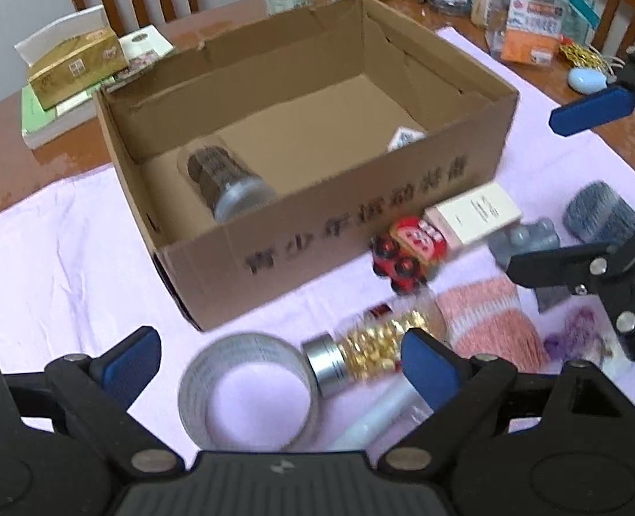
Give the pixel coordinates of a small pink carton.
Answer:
[404, 138]

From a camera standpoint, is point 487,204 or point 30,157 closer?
point 487,204

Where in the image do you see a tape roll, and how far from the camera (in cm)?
(249, 389), 28.6 cm

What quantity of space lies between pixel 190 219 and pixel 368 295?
0.557 feet

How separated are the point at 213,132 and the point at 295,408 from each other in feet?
0.973

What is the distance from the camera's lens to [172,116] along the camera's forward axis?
15.62 inches

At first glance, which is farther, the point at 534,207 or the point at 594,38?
the point at 594,38

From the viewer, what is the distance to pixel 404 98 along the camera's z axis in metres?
0.430

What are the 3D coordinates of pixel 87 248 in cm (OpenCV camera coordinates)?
(-20.9, -0.6, 35.6)

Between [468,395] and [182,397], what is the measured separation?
201 mm

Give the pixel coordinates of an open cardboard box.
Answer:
(345,218)

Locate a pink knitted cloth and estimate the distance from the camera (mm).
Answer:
(490,323), 264 mm

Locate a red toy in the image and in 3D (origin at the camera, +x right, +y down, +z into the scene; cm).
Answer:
(408, 250), at (6.7, -0.5, 31.1)

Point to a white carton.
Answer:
(478, 212)

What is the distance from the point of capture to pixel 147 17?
1085 mm

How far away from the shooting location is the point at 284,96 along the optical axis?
0.447 metres

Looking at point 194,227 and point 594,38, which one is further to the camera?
point 594,38

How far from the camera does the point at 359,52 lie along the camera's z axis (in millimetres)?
451

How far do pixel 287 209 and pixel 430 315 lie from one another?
11.6 centimetres

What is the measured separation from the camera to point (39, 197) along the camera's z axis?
39.7 centimetres

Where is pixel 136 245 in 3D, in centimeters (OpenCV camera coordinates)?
(-15.9, -0.9, 35.7)

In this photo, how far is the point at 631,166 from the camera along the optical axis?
0.387 metres

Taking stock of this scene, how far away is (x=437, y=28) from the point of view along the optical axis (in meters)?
0.555
